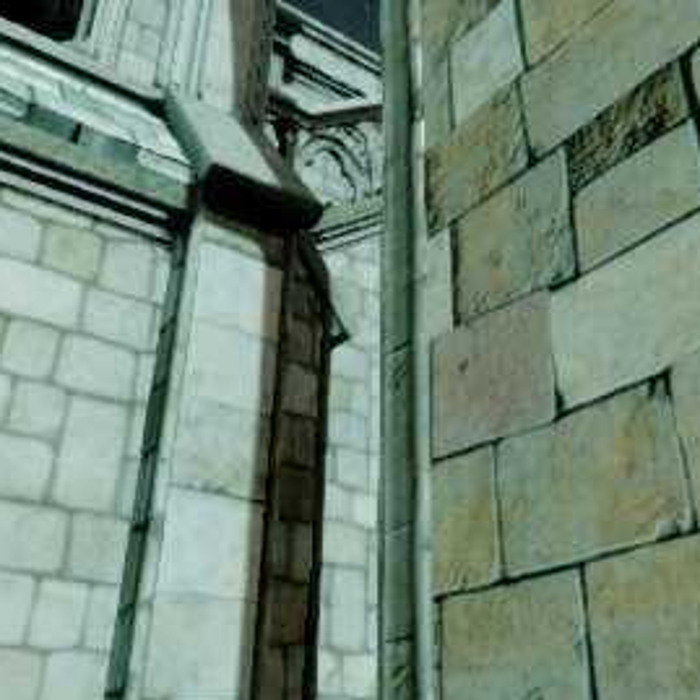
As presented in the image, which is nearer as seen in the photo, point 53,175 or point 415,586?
point 415,586

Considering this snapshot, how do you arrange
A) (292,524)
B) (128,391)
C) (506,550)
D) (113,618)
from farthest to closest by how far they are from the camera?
(292,524) > (128,391) > (113,618) > (506,550)

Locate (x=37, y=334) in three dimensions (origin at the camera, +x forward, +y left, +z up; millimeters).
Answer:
(4677, 1688, 97)

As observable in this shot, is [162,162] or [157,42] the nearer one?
[162,162]

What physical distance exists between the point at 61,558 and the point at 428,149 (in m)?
2.78

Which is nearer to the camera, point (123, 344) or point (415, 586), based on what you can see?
point (415, 586)

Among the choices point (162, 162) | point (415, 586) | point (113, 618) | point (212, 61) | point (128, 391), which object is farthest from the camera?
point (212, 61)

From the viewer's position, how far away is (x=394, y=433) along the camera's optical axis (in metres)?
2.91

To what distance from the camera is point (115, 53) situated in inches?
252

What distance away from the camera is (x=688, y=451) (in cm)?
185

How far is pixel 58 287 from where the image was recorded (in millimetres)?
4841

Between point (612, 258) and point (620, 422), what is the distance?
46 centimetres

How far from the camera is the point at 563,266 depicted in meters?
2.35

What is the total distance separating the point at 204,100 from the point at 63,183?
1844 mm

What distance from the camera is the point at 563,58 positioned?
261 cm

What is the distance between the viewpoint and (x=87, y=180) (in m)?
5.02

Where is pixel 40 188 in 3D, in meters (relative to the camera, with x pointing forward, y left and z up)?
(4.95, 1.79, 0.95)

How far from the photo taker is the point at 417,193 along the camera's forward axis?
3.10m

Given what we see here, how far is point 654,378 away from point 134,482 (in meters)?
3.38

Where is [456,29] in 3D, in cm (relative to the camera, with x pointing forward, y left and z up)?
(322, -43, 127)

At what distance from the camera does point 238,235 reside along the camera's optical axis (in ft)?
17.3

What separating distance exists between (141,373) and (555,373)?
3219 millimetres

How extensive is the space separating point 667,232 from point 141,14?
5.98 metres
